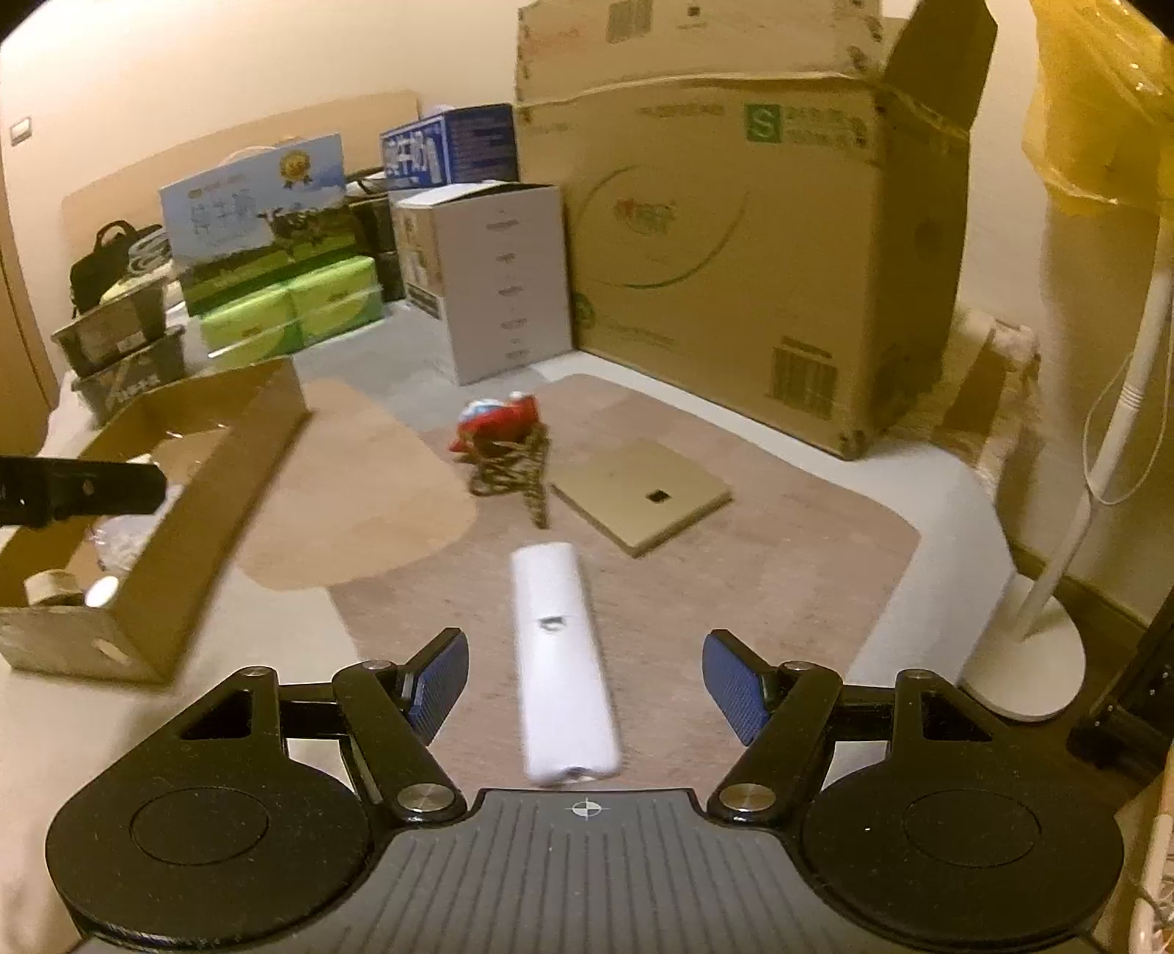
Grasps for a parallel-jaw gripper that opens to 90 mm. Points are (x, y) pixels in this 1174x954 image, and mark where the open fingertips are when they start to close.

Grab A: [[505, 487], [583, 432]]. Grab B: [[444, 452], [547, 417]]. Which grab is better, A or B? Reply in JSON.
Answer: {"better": "B", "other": "slips"}

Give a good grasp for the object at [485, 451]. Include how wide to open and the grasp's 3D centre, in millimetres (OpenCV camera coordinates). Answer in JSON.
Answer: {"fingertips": [[471, 466], [550, 415]], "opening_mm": 85, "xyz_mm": [-54, -52, 407]}

